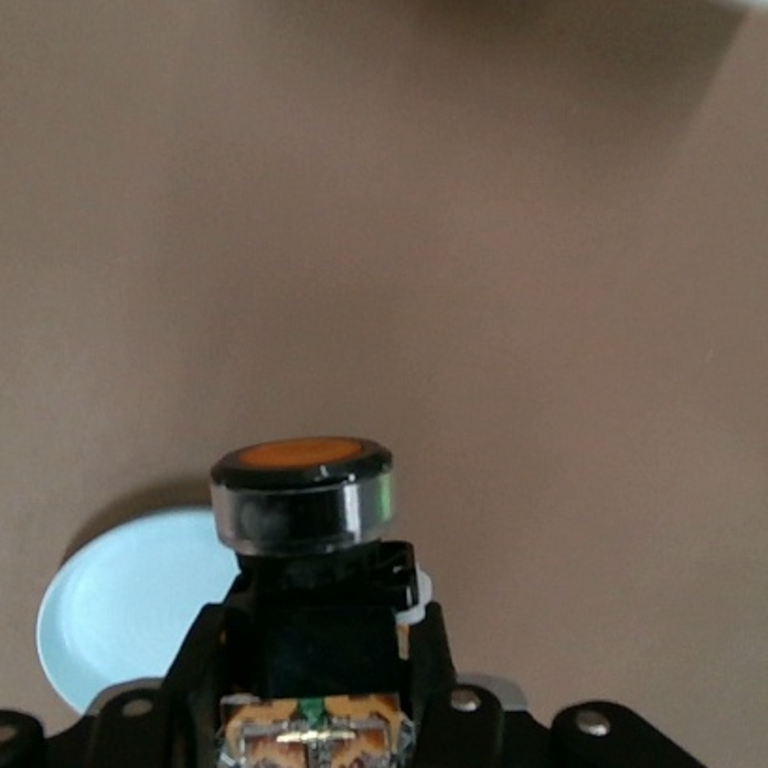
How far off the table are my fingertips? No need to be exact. 26 cm
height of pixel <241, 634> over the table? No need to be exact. 27 cm
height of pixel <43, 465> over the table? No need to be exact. 0 cm
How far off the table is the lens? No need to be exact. 38 cm
